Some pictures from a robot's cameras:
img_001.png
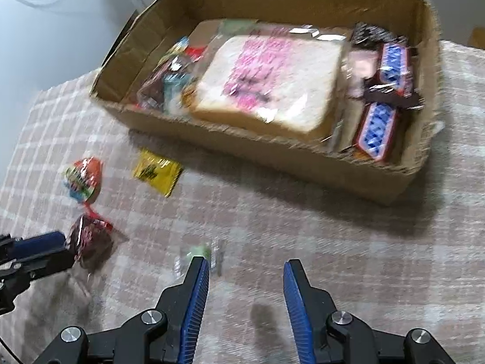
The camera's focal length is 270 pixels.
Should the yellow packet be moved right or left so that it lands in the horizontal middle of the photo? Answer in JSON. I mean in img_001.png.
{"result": "right"}
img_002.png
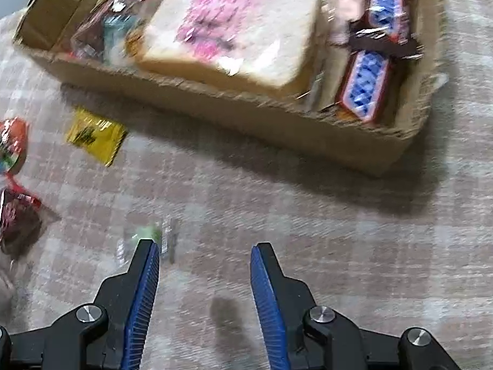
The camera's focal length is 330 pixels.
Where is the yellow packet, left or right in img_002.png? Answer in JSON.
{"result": "left"}
